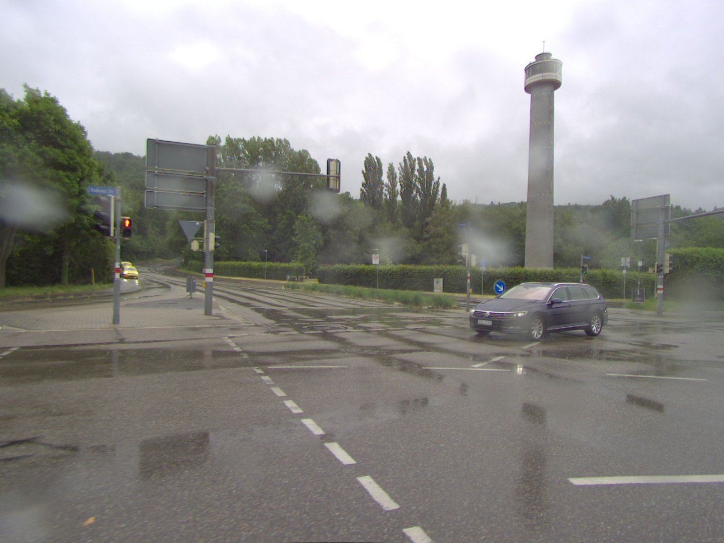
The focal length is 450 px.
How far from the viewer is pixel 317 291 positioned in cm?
3850

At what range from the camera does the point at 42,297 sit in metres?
20.8

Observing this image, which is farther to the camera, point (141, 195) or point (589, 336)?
point (141, 195)

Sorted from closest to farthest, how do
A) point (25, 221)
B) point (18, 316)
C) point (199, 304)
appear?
point (18, 316) < point (199, 304) < point (25, 221)

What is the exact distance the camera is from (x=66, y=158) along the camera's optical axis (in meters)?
24.4

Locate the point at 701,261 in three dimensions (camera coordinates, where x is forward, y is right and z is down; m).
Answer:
(34.64, 25.22, -0.70)

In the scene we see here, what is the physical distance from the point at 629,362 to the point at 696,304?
85.7 ft

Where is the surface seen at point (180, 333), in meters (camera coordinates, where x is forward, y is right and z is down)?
(10.43, -4.35, 1.43)

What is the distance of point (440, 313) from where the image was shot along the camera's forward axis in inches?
978

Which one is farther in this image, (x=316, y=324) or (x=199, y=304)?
(x=199, y=304)

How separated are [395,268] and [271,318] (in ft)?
117

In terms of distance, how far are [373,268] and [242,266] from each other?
32.8 m

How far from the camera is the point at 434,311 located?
971 inches

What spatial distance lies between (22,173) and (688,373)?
28.0 metres

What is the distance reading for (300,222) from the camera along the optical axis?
7652cm

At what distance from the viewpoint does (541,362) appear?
7975 millimetres

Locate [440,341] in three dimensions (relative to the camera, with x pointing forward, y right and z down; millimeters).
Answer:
(10516, 1828, 1579)

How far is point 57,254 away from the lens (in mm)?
36710

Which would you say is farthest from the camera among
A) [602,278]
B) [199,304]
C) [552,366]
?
[602,278]

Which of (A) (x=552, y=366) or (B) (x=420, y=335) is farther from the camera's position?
(B) (x=420, y=335)

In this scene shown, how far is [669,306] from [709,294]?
9164mm

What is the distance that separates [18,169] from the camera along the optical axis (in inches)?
936

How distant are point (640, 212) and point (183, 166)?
27019 millimetres
